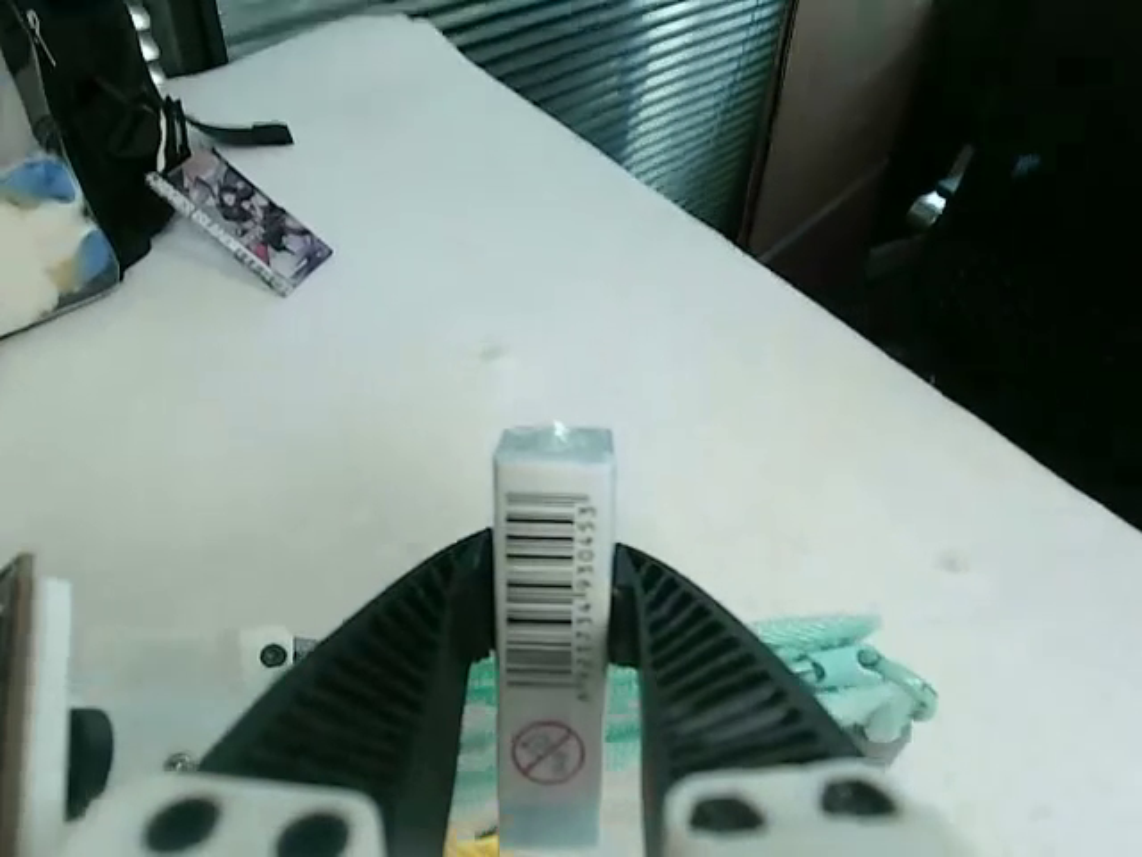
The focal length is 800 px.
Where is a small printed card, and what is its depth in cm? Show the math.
Position in the image: (241, 218)
Edge pixels: (179, 166), (309, 275)
Size in the image = √((309 − 179)² + (275 − 166)²) = 170 px
Real size ≈ 9.4 cm
Depth = focal length × real size / size in the image = 800 × 9.4 / 170 = 44.2 cm
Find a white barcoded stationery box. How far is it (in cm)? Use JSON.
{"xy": [555, 591], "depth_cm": 12.5}
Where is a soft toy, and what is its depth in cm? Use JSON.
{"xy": [45, 250], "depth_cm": 40.8}
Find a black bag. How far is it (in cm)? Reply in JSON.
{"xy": [107, 125], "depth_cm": 42.1}
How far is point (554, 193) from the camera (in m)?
0.56
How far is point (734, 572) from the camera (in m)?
0.40
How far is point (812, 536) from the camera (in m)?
0.41
